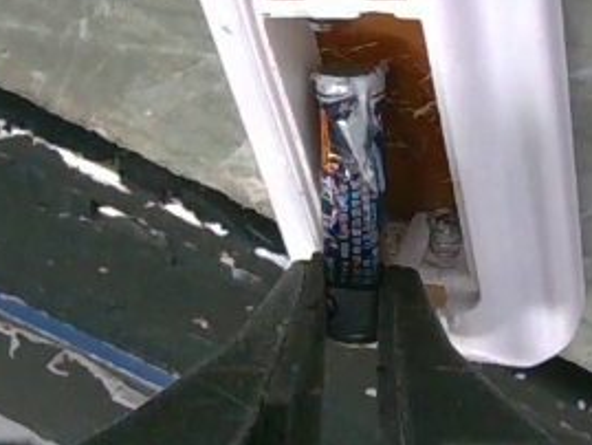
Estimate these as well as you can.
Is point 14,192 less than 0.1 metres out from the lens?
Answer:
no
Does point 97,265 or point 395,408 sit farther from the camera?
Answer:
point 97,265
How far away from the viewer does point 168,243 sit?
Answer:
0.20 metres
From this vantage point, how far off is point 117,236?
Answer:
0.21 metres
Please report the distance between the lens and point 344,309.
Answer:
0.12 metres
